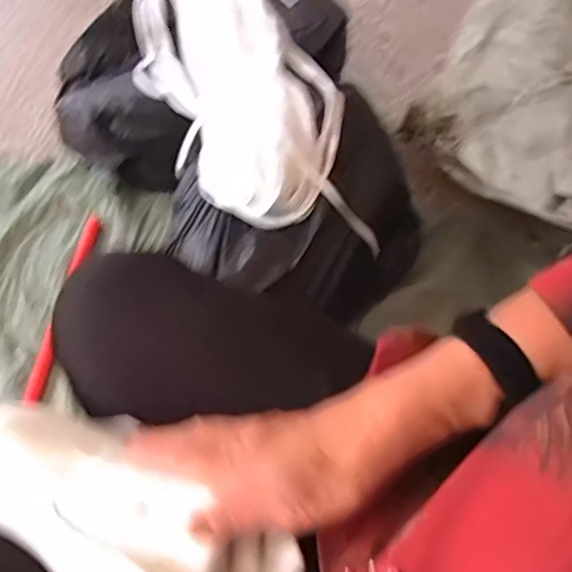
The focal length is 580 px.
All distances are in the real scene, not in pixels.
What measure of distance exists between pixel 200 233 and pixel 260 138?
0.473 ft

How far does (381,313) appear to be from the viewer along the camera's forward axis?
0.959 m

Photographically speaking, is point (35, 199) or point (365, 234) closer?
point (365, 234)

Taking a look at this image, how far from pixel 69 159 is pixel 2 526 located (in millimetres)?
771

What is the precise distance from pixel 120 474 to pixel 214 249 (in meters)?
0.422

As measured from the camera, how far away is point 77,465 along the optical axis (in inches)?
13.93

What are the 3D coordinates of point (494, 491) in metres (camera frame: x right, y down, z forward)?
(0.074, 0.073, 0.205)

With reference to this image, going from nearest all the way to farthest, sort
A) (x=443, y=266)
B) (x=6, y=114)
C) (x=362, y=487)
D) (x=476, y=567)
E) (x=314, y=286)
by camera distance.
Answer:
(x=476, y=567), (x=362, y=487), (x=314, y=286), (x=443, y=266), (x=6, y=114)

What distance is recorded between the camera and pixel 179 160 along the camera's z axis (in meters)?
0.890

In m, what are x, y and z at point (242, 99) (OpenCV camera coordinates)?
(-0.061, -0.261, 0.829)

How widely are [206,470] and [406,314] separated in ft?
2.191

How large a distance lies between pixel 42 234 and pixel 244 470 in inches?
30.09

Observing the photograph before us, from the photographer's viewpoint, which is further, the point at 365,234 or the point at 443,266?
the point at 443,266

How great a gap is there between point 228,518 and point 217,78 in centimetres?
71.0

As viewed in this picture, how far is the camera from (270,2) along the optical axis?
36.58 inches

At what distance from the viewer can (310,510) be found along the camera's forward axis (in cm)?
31.0

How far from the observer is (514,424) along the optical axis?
233 mm

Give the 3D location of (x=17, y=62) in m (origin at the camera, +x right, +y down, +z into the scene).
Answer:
(-0.533, -0.443, 1.160)

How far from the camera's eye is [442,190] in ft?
3.195

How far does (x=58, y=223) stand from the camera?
96.7 cm

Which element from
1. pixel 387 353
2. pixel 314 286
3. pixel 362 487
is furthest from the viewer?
pixel 314 286

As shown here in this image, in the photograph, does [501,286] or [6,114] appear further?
[6,114]

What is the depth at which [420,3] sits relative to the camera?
1318 millimetres
